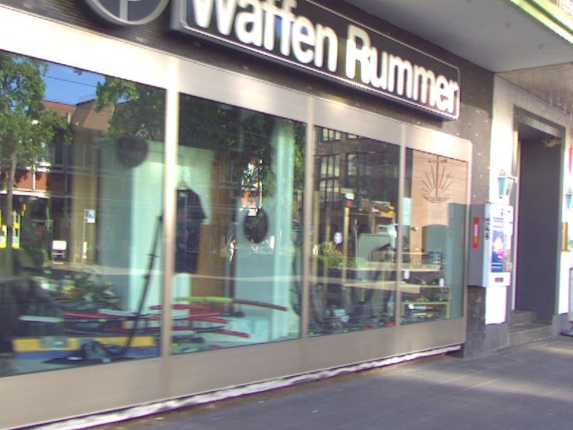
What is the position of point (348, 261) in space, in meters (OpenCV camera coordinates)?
(0.75, 0.57, 9.12)

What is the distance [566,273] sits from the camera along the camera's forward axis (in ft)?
41.8

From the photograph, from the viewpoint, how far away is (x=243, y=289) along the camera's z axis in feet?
22.4

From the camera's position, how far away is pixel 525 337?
36.5 feet

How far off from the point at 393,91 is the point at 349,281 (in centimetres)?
243

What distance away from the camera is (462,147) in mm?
9132

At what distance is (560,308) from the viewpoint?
40.9ft

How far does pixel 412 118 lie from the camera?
8.16m

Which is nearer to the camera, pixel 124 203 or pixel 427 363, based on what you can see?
pixel 124 203

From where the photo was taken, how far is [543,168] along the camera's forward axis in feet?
44.6

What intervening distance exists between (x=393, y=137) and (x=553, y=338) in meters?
5.43

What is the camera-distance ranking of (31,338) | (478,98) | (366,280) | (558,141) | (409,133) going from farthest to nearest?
(558,141), (478,98), (366,280), (409,133), (31,338)

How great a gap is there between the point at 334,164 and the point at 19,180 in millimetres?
4363

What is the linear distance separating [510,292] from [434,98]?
569cm

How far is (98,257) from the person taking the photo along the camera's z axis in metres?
6.33

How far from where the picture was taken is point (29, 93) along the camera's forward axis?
1016 centimetres

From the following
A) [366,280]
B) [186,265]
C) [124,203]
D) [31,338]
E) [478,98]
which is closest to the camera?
[31,338]

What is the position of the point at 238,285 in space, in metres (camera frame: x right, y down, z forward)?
(-0.47, 0.66, 6.85)

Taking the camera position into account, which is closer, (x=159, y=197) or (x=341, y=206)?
(x=159, y=197)

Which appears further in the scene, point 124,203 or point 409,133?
point 409,133

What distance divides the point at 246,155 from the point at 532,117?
5.96 m

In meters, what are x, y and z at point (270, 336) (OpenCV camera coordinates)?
(-0.16, 1.04, 6.34)

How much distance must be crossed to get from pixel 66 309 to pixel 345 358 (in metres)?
2.87
